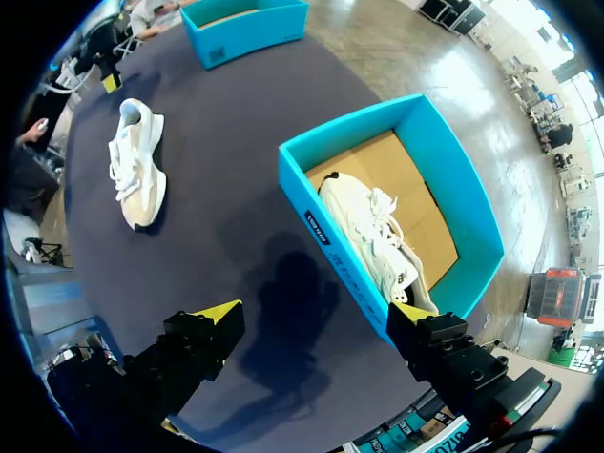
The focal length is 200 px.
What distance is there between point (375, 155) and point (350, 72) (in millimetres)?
273

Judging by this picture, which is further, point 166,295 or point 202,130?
point 202,130

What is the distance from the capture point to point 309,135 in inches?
8.95

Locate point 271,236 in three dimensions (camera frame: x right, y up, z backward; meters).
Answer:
(-0.054, -0.018, -0.350)

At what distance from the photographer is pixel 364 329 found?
0.35m

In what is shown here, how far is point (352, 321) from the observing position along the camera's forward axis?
1.140ft

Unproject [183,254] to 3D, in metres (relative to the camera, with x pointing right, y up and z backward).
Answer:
(-0.224, -0.050, -0.330)

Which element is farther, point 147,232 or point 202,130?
point 202,130

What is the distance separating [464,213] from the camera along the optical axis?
32.1 cm

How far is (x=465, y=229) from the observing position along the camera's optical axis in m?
0.33

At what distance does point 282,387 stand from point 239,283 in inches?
9.60

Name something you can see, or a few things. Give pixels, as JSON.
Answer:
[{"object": "table shoe", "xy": [136, 164]}]

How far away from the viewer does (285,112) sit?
0.38 meters

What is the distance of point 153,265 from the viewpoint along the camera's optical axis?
1.047ft

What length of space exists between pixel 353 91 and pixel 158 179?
1.540ft

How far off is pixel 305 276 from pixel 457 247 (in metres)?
0.37

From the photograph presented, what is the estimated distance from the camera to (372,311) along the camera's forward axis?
272mm
